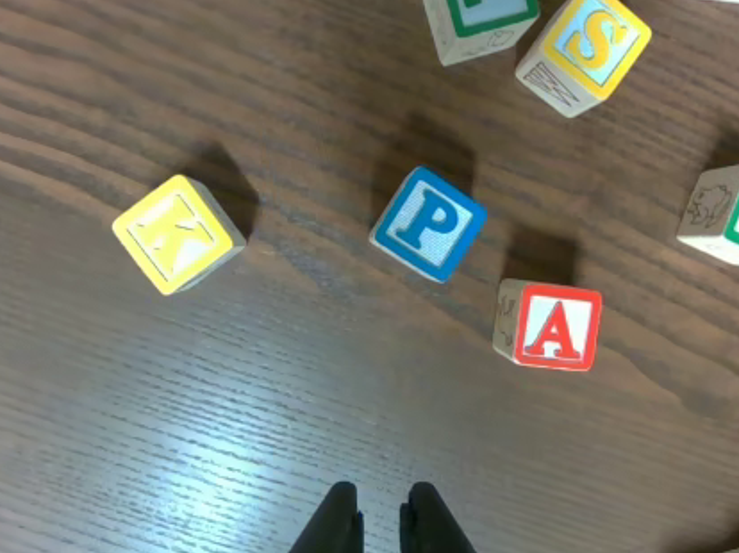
- If we want the yellow cube at (181, 238) and the blue-lettered cube at (431, 223) less likely to touch, which way should the yellow cube at (181, 238) be nudged sideways in the picture, left or right?
Options: left | right
- left
- If you nudge a selection box from the blue-lettered cube at (431, 223) to the yellow cube at (181, 238) on this image using arrow keys, do you press left or right?
Options: left | right
- left
